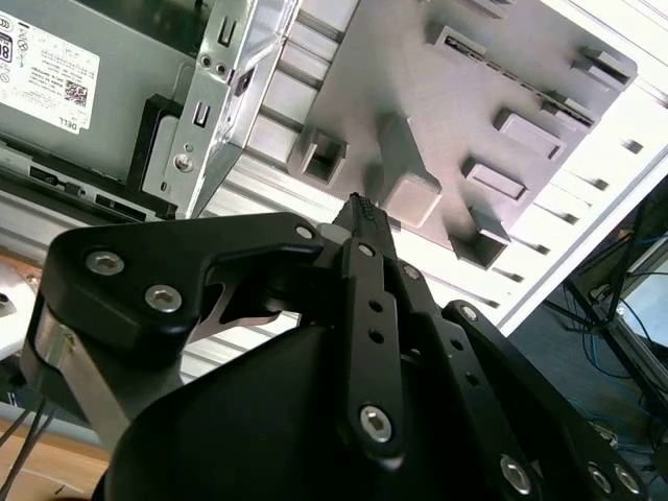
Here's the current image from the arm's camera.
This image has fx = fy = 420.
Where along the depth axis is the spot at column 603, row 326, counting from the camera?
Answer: 106.5 cm
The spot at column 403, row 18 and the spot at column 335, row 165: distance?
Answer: 12.0 cm
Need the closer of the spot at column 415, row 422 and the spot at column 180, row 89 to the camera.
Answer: the spot at column 415, row 422
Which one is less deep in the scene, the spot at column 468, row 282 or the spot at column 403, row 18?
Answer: the spot at column 403, row 18
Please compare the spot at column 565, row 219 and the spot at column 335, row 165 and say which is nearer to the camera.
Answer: the spot at column 335, row 165
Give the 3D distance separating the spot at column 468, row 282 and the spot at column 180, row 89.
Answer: 34.7 cm
